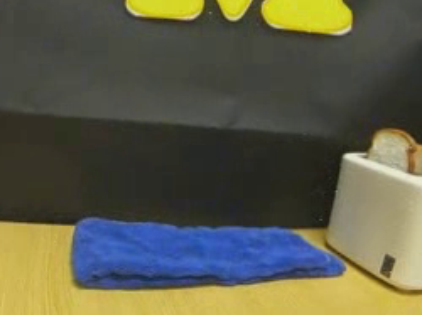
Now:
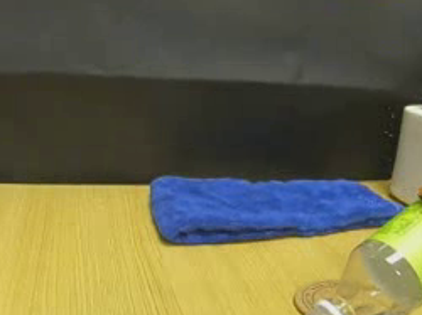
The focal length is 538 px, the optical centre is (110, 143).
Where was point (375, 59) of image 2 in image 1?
[313, 105]
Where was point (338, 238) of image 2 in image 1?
[260, 287]
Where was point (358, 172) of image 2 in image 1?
[291, 220]
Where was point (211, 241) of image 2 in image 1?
[125, 286]
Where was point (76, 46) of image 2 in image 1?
[7, 81]
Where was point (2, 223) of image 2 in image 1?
out of view
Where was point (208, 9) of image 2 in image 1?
[142, 49]
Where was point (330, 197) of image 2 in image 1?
[257, 246]
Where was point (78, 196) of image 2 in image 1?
[0, 232]
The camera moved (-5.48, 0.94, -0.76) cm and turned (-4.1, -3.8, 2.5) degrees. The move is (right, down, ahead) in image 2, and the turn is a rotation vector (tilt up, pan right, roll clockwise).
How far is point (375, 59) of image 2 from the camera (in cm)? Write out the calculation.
In image 1: (313, 105)
Lens distortion: too large to triangulate
Depth: about 74.7 cm
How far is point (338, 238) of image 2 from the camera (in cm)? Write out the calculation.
In image 1: (260, 287)
Lens distortion: too large to triangulate
Depth: about 62.9 cm
